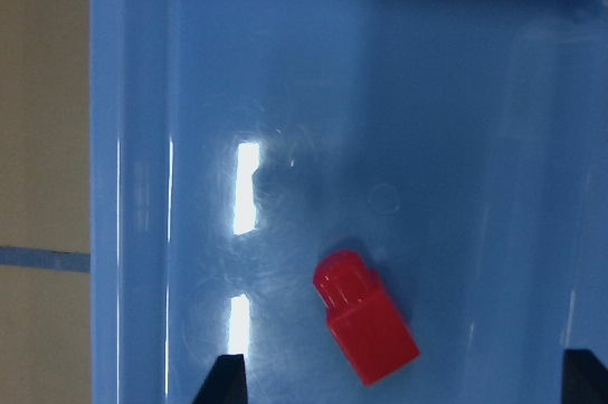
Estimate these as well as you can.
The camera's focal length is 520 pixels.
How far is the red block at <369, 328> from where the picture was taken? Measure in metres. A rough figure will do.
0.24 m.
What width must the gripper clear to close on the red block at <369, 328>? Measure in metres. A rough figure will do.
0.03 m.
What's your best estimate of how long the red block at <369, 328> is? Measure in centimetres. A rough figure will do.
6 cm.
